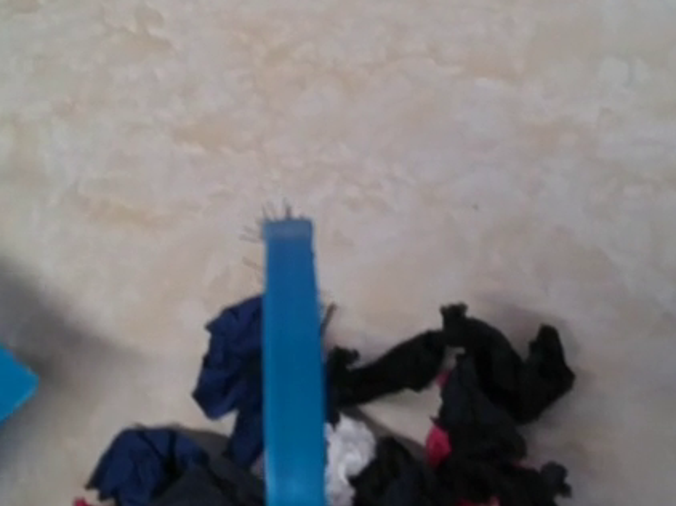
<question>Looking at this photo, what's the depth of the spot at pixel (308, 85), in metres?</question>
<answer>Looks like 0.402 m.</answer>
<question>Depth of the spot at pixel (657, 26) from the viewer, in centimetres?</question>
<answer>Approximately 36.6 cm.</answer>
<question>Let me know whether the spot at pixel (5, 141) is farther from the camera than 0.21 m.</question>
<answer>yes</answer>
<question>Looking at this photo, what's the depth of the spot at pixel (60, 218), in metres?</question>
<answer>Approximately 0.403 m.</answer>
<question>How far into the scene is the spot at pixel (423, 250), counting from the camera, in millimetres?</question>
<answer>The spot at pixel (423, 250) sits about 340 mm away.</answer>
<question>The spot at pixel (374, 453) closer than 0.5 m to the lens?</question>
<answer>yes</answer>
